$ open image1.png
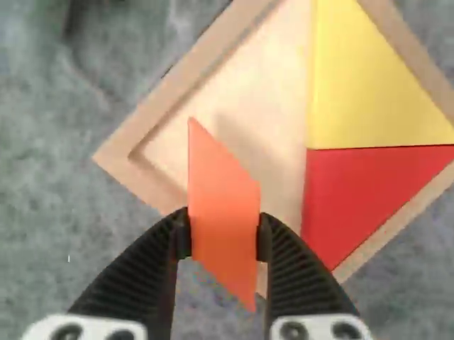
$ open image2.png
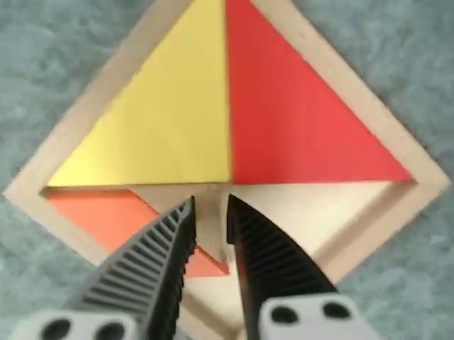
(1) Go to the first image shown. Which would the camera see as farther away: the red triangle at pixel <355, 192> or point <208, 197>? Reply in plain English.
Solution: Measured from the camera, the farther of the red triangle at pixel <355, 192> and point <208, 197> is the red triangle at pixel <355, 192>.
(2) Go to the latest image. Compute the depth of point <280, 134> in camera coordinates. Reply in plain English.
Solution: In camera coordinates, point <280, 134> has a depth of 110 millimetres.
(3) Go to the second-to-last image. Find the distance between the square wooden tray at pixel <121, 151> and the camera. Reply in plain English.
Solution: The distance from the camera to the square wooden tray at pixel <121, 151> is 124 millimetres.
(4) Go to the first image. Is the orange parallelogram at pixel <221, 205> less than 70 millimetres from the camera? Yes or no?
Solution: no
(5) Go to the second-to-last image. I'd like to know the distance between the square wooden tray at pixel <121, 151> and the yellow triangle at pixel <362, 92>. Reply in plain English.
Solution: The square wooden tray at pixel <121, 151> and the yellow triangle at pixel <362, 92> are 98 millimetres apart.
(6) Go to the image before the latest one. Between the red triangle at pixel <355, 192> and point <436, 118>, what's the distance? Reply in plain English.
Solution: In the real scene, the red triangle at pixel <355, 192> and point <436, 118> are separated by 45 millimetres, point to point.
